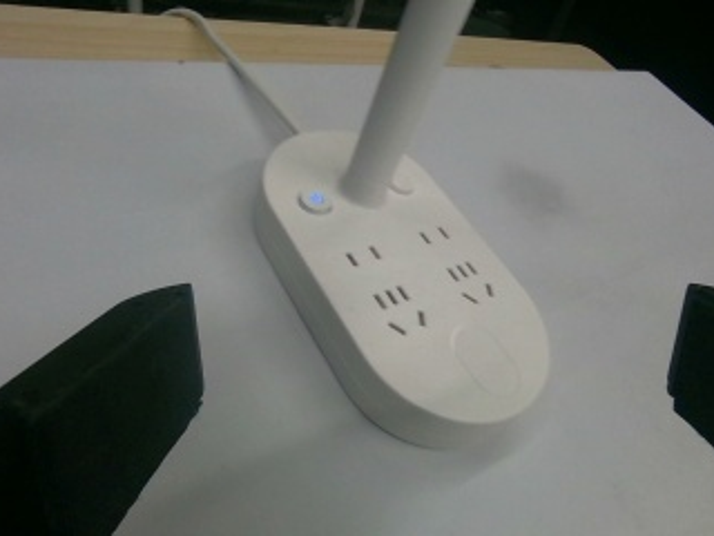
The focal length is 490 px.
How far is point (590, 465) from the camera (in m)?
0.23
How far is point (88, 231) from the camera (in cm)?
21.8
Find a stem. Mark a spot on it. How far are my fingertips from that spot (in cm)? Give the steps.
Where the fingertips would meet: at (431, 300), depth: about 11.4 cm
Stem: at (398, 101), depth: about 19.9 cm
Forward = object depth - fingertip depth = 19.9 - 11.4 = 8.5 cm
Right of the fingertips: about -0.7 cm
Down from the fingertips: about -7.6 cm
Distance = sqrt(forward^2 + right^2 + down^2) = sqrt(8.5^2 + (-0.7)^2 + (-7.6)^2) = 11.4 cm
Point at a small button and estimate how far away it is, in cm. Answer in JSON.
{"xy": [315, 202], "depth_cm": 22.8}
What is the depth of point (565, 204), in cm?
36.5
